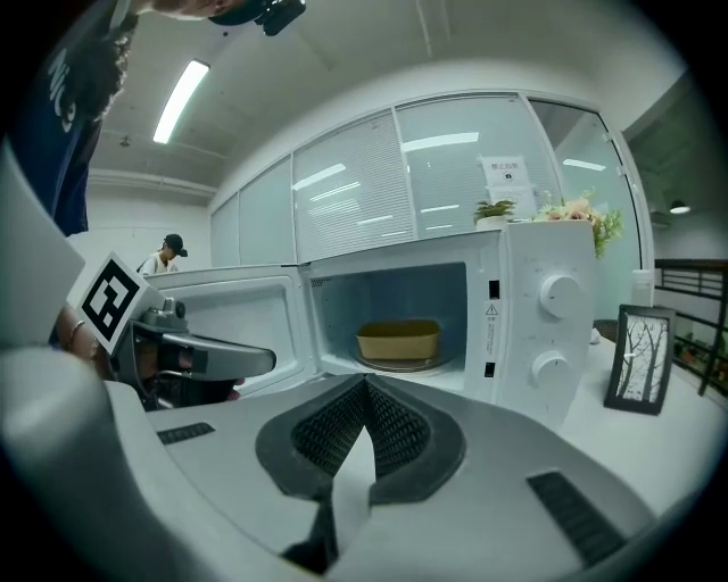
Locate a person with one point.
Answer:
[165, 257]

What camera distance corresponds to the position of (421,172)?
1049mm

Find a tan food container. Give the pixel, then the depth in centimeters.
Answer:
[398, 340], 30.2 centimeters

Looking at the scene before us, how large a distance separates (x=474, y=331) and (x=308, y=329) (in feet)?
0.971

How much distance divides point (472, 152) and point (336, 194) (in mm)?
1094

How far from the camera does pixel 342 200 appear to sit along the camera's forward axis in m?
1.303

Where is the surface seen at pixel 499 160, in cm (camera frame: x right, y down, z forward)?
(92.2, -89.0, 82.3)

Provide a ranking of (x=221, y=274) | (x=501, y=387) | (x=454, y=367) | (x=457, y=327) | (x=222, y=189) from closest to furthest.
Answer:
(x=501, y=387) → (x=221, y=274) → (x=454, y=367) → (x=457, y=327) → (x=222, y=189)

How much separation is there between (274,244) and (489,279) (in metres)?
1.894

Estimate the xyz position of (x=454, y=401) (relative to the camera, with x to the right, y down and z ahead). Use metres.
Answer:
(0.044, 0.054, 0.070)

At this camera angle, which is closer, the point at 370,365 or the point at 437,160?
the point at 370,365

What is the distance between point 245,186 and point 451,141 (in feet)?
7.914

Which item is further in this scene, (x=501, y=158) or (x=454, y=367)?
(x=501, y=158)

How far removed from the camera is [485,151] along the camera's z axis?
0.854m

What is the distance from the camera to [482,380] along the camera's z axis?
18.7 cm

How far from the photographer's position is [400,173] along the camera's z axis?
1104mm

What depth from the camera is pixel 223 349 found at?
0.358 feet

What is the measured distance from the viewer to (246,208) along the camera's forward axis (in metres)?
1.826

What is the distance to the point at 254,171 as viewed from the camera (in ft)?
5.651
